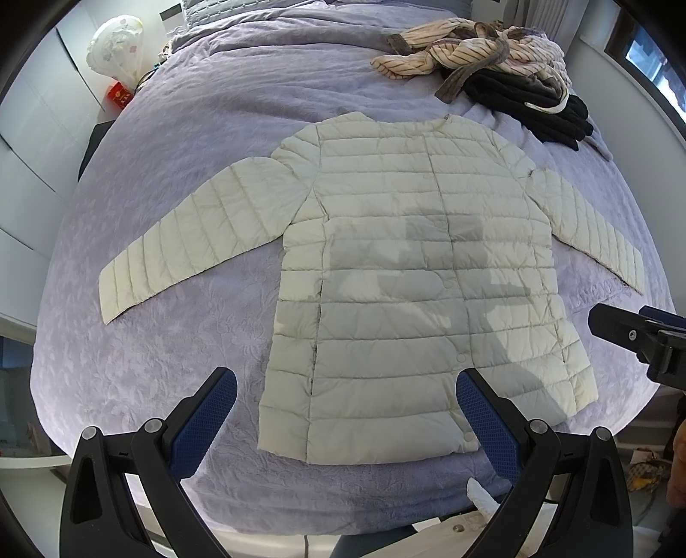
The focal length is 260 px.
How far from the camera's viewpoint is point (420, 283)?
0.30m

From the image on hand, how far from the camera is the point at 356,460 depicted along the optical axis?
22.0 cm

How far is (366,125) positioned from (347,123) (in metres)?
0.03

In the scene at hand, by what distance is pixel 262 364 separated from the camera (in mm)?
291

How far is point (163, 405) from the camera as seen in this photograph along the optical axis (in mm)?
268

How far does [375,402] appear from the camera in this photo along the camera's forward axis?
0.24m

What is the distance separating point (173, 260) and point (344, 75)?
0.60m

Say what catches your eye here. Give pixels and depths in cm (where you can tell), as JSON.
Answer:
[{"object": "cream quilted jacket", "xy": [407, 274], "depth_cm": 30.3}, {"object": "white bag", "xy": [115, 49]}, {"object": "lilac bedspread", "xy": [193, 343], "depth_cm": 30.3}, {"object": "red box", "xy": [118, 94]}]

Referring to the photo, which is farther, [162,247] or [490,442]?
[162,247]

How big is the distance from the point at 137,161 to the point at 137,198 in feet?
0.53

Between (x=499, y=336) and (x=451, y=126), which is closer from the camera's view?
(x=499, y=336)

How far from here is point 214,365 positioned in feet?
0.96

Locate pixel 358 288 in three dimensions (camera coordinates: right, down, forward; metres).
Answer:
(0.015, -0.004, 0.297)

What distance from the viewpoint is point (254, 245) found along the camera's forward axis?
0.34 meters

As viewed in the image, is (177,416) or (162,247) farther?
(162,247)

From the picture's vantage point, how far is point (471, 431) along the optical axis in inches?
8.96

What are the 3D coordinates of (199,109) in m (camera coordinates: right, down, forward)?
(-0.382, -0.479, 0.485)

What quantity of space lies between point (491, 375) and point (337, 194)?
1.003ft
